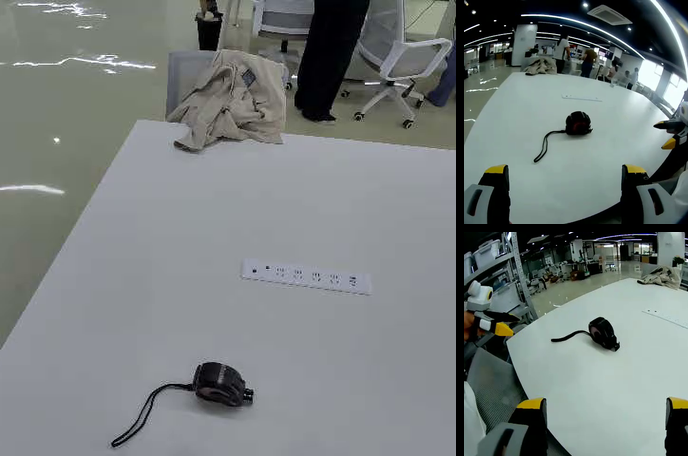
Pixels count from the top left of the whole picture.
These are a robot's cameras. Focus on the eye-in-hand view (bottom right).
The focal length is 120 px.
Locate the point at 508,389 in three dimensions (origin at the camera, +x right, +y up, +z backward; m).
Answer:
(-0.238, -0.150, -0.350)

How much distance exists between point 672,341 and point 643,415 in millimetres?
280

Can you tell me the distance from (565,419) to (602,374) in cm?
15.4

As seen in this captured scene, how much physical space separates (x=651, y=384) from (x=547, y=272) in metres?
5.797

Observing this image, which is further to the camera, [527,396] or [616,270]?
[616,270]

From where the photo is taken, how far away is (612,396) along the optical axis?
0.262 meters

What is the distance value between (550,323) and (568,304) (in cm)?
20.2

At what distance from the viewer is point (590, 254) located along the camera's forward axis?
15.786ft

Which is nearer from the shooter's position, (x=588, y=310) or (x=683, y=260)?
(x=588, y=310)

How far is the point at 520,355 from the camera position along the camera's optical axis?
0.475 meters

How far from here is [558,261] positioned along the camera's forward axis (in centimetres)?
513.5

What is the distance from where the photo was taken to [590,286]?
3425 millimetres

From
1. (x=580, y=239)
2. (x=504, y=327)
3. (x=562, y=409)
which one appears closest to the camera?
(x=504, y=327)

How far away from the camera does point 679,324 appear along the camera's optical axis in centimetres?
36.9

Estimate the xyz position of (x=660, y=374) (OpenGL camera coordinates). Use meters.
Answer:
(0.216, -0.083, -0.258)

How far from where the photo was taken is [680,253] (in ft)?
8.278

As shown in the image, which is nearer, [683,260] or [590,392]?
[590,392]

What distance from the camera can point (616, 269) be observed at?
15.552 feet

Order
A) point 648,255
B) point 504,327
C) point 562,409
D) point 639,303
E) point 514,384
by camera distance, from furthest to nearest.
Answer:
point 648,255
point 639,303
point 514,384
point 562,409
point 504,327

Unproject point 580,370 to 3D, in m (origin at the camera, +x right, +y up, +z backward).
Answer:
(0.012, -0.077, -0.345)

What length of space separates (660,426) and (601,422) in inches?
5.15

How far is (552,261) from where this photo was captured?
198.71 inches

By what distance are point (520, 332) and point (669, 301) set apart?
884mm
